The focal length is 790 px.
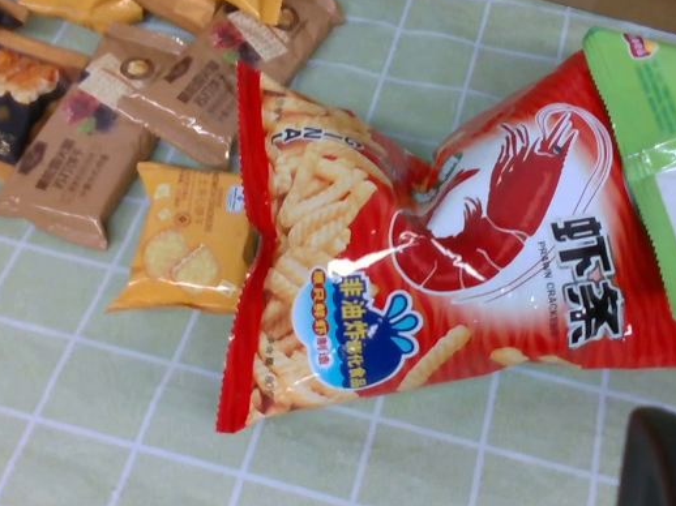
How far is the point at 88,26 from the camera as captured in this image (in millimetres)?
464

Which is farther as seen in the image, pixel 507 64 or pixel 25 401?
pixel 507 64

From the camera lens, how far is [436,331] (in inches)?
12.20

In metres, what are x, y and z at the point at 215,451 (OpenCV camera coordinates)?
(-0.052, 0.085, 0.342)

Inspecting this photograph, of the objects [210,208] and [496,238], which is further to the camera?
[210,208]

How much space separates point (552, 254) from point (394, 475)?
4.49 inches

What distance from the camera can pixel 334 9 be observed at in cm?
46.4

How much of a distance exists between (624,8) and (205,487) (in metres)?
0.35

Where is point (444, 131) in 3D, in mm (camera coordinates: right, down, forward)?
(58, -66, 429)

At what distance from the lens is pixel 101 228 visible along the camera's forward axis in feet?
1.27

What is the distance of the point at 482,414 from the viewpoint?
0.35 meters

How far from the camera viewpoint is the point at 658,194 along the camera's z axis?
31.9 cm

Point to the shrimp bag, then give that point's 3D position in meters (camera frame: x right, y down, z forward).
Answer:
(474, 277), at (0.053, 0.009, 0.306)

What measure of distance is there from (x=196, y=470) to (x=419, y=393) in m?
0.10

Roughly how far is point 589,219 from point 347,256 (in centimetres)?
10.2

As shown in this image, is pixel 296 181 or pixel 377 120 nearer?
pixel 296 181

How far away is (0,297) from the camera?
0.38 meters

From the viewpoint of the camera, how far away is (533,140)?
0.33 m
